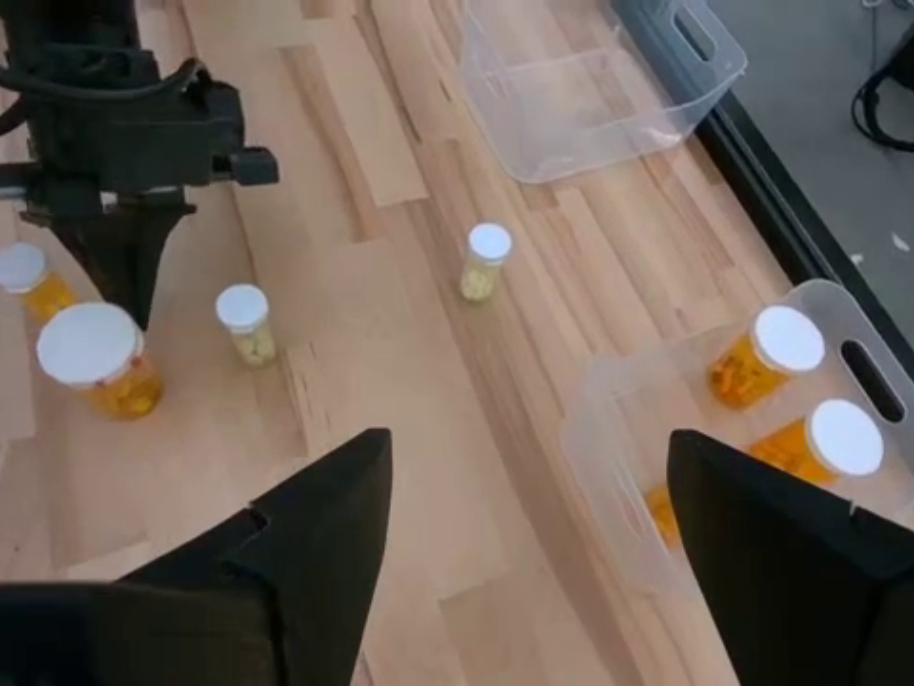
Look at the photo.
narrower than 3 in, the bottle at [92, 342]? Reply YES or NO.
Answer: YES
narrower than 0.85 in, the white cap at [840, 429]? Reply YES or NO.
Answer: NO
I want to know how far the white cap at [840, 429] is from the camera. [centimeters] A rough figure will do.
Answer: Depth: 35 cm.
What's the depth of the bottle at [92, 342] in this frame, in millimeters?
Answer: Looks like 309 mm.
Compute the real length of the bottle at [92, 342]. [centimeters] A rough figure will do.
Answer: 7 cm, roughly.
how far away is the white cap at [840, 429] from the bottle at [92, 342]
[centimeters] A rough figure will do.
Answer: 41 cm or so.
